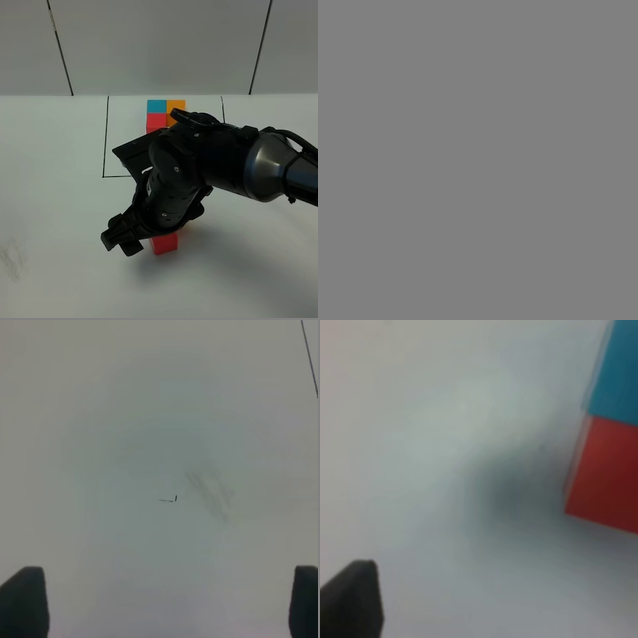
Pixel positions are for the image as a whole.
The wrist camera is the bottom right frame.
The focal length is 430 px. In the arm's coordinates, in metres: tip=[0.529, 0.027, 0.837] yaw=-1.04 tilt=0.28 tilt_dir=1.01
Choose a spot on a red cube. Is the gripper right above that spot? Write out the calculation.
Red cube: at (626, 477)
Spot straight below the gripper: (530, 502)
Error right in the image ≈ 0.039 m
Error up in the image ≈ 0.020 m
Image right, in the arm's axes = (cos(yaw), sin(yaw)) = (cos(-1.04), sin(-1.04)) = (0.506, -0.862)
Image up, in the arm's axes = (-sin(yaw), cos(yaw)) = (0.862, 0.506)
Move = error right × image right + error up × image up = 0.039 × (0.506, -0.862) + 0.020 × (0.862, 0.506) = (0.037, -0.023) m
New position = tip + move = (0.529, 0.027) + (0.037, -0.023) = (0.566, 0.004) m
Length of the move = √(0.037² + (-0.023)²) = 0.044 m
Lined up (within 0.02 m)? 0.044 ≥ 0.02, so no
